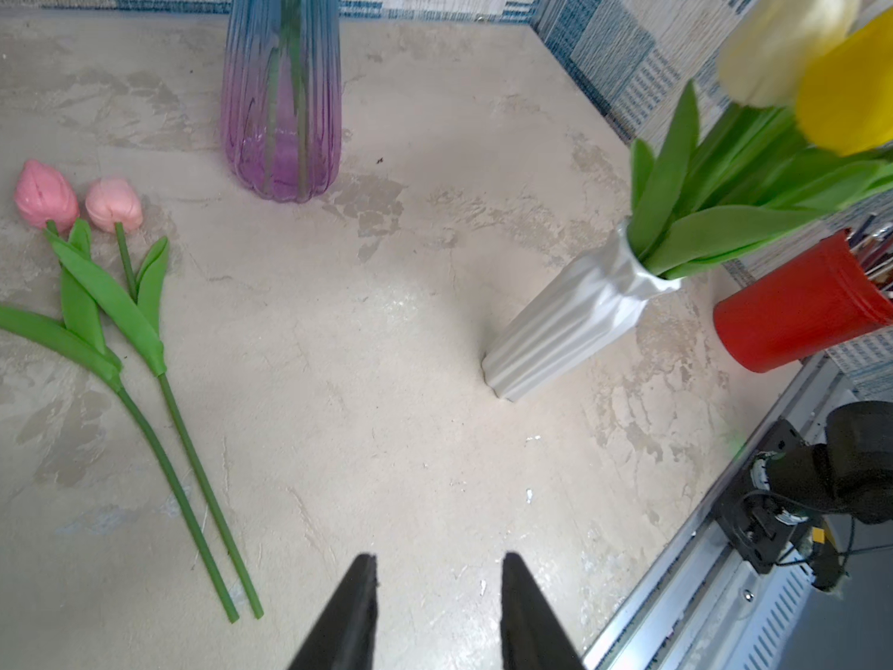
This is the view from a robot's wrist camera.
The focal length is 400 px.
If the camera image is displayed rotated a half-turn, which side, left or right, would the yellow tulip at pixel <881, 83> be on relative to the white vase?
a. left
b. right
a.
Suppose you skip the yellow tulip at pixel <881, 83> except when it is farther from the camera than the white vase. Do you skip the yellow tulip at pixel <881, 83>?
a. no
b. yes
b.
Would pushing the white vase to the right, as seen from the camera, move it toward the yellow tulip at pixel <881, 83>?
a. no
b. yes
b.
If y coordinates were measured upward from the bottom edge of the photo, which of the white vase or the yellow tulip at pixel <881, 83> would have the larger y?
a. the white vase
b. the yellow tulip
b.
